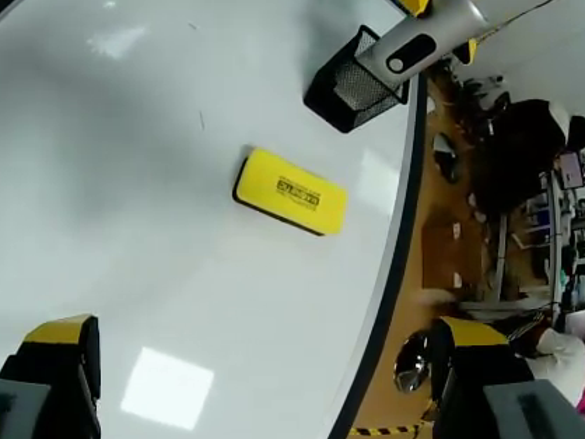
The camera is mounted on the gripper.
<question>Estimate depth: pixel <389, 27>.</question>
<answer>Looking through the camera, pixel <389, 27> is about 0.477 meters away.</answer>
<question>How far away does the eraser at pixel <293, 192> sit from the point where this was shot?</question>
<answer>The eraser at pixel <293, 192> is at a depth of 0.273 meters.</answer>
<question>Distance from camera: which is greater, pixel <519, 225> or pixel <240, 415>?</question>
<answer>Of the two, pixel <519, 225> and pixel <240, 415>, the farther is pixel <519, 225>.</answer>
<question>From the camera's viewpoint, is pixel <340, 161> closer in than pixel <220, 306>?</question>
<answer>no</answer>
<question>Need depth of pixel <275, 44> from the camera.</question>
<answer>Pixel <275, 44> lies at roughly 0.326 meters from the camera.</answer>
<question>What distance is pixel <410, 382> from the camera at?</question>
<answer>The z-distance from the camera to pixel <410, 382> is 1.396 meters.</answer>
<question>What's the 3D distance pixel <410, 382> to the eraser at pixel <293, 192>?</question>
<answer>The real-world distance between pixel <410, 382> and the eraser at pixel <293, 192> is approximately 1.624 meters.</answer>
